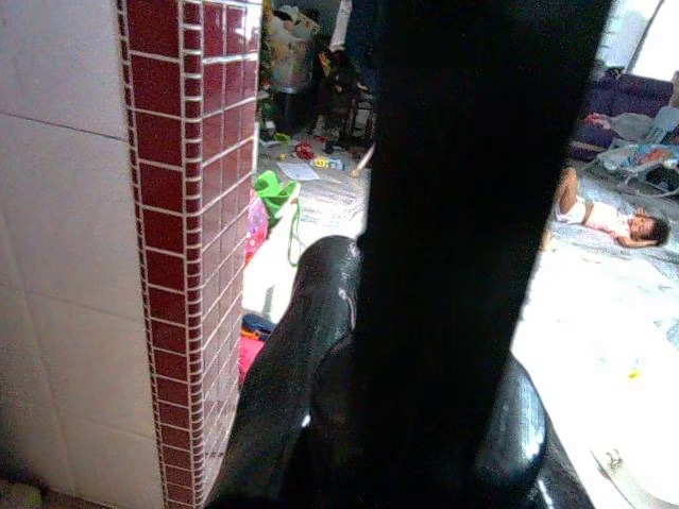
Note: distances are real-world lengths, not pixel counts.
| Euclidean distance the point at (117,337) to the point at (107,37) | 365 mm |
| the point at (124,199) depth estimate | 454 mm |
| point-to-point distance the point at (65,157)–the point at (41,336) | 294 mm |
| nearest pick (the point at (293,186), the point at (117,337)) | the point at (117,337) |
